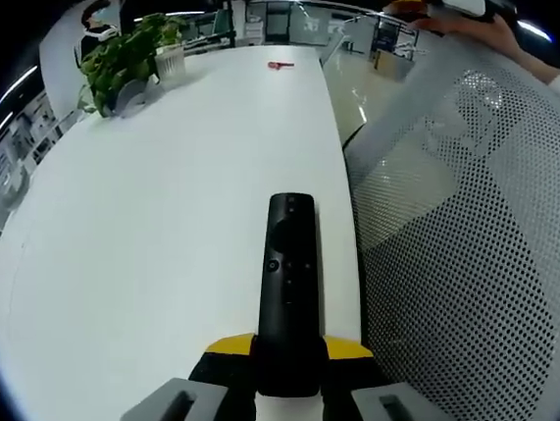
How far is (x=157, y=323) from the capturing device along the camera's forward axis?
121 mm

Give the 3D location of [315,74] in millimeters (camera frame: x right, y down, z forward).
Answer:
(95, -398, 500)

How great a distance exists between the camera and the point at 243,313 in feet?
0.427

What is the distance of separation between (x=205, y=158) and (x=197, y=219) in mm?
93

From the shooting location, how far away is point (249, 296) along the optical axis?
138 millimetres

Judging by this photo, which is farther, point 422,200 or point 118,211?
point 118,211

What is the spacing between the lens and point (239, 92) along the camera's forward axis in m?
0.386

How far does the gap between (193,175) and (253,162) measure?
2.74 inches

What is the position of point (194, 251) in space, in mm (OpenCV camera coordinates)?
(-72, 33, 160)

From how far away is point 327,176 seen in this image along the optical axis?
0.213m

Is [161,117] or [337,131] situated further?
[161,117]

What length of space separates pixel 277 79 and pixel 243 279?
48.2 centimetres

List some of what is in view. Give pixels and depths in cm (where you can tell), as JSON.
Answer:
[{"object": "potted plant", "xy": [123, 59]}, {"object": "white table", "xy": [163, 226], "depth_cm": 17.7}, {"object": "black remote control", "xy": [287, 285], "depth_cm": 11.8}]

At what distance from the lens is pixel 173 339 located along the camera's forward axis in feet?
0.377

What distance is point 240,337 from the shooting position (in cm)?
9.4

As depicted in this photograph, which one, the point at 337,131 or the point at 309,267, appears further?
the point at 337,131

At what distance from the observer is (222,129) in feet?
0.925

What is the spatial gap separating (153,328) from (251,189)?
15.3 cm
